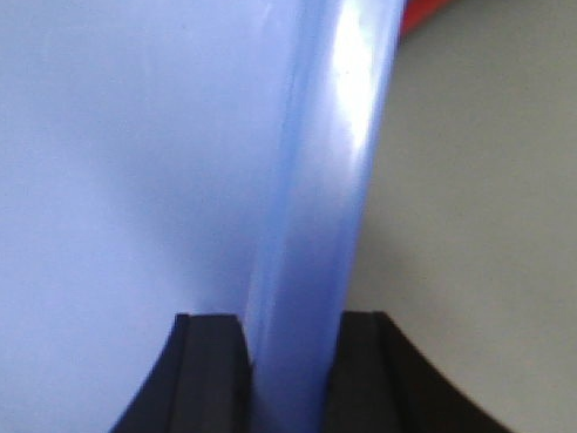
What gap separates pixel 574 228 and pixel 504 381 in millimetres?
287

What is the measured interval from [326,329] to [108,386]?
11.7cm

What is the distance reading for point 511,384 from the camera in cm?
100.2

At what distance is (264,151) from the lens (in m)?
0.17

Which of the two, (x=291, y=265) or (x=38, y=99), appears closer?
(x=291, y=265)

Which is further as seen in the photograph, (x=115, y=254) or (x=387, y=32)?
(x=115, y=254)

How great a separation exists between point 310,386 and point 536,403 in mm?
1023

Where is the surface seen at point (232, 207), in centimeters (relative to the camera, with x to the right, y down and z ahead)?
(-1.7, -0.3, 17.5)

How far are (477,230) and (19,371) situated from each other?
91.3 centimetres

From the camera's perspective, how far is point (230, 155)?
17.4cm

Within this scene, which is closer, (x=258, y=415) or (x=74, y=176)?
(x=258, y=415)

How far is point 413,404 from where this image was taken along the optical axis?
0.269 feet

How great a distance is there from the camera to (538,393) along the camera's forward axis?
3.278 feet

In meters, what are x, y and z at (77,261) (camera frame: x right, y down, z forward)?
(-0.070, 0.015, 0.192)

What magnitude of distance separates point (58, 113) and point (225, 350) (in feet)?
0.40

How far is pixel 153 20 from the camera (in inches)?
6.96

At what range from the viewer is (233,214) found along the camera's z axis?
0.17m

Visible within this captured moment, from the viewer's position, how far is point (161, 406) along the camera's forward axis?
0.09 m

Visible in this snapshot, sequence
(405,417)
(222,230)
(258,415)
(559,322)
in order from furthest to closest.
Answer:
(559,322)
(222,230)
(258,415)
(405,417)

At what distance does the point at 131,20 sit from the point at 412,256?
888 mm

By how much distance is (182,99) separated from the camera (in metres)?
0.18

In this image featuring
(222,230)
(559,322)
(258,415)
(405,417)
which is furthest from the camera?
(559,322)

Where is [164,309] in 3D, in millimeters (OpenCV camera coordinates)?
(-40, 30, 188)
